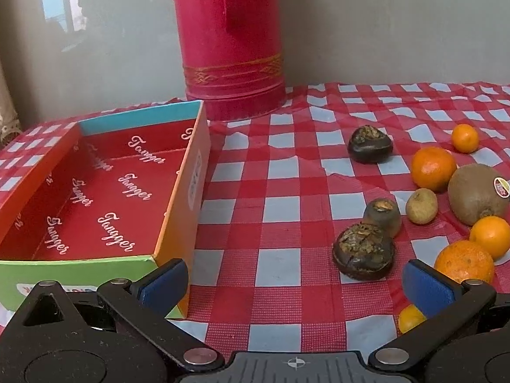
- Which direction must the kiwi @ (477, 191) be moved, horizontally, to be centred in the photograph?
(A) right
(B) left
- B
- To reach the dark round fruit @ (363, 251), does the orange @ (462, 260) need to go left or right, judging by the image?
(A) right
(B) left
- B
- Would a finger opening of 2.4 cm be too small for the dark round fruit @ (363, 251)?
(A) No
(B) Yes
- B
- To place the dark round fruit @ (363, 251) at the kiwi, would a person move it down or up in the picture?
(A) down
(B) up
- B
- Up or down: where is the kiwi in the image relative to the orange @ (462, 260)?
(A) up
(B) down
- A
